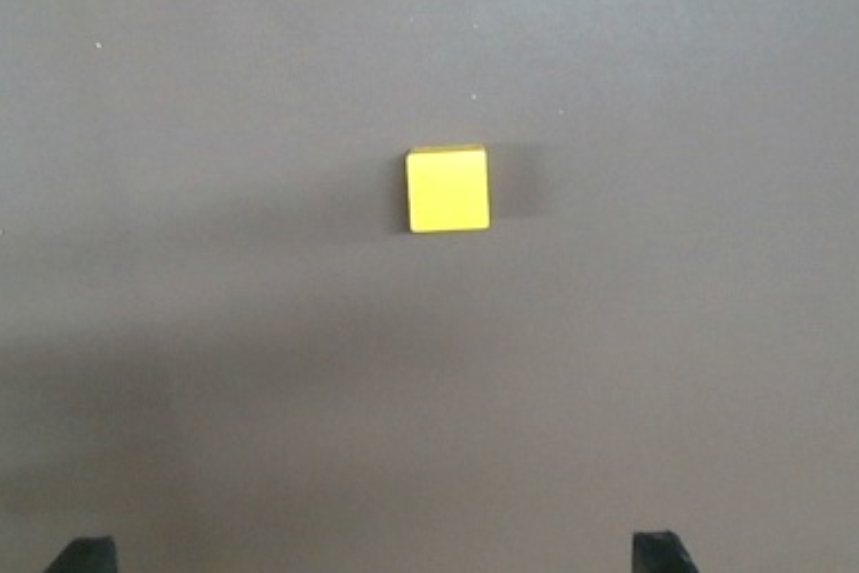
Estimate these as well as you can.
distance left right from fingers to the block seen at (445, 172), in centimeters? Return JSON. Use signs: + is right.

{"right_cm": 2.2}

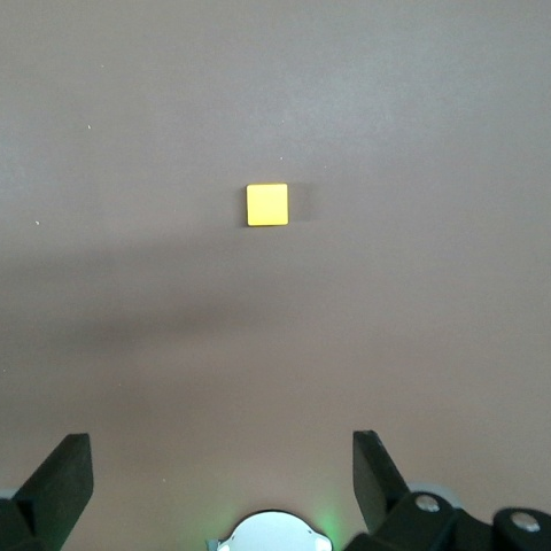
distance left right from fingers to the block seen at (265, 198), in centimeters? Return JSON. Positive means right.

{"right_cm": 3.1}

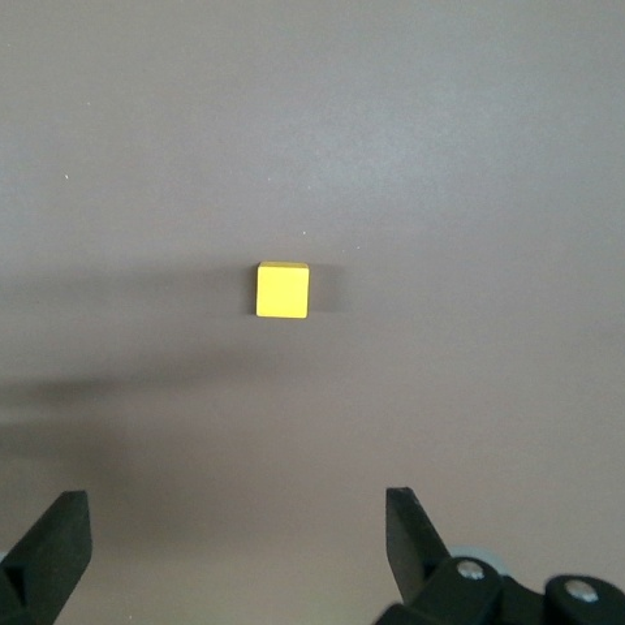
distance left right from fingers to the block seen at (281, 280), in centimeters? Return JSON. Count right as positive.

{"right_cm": 2.4}

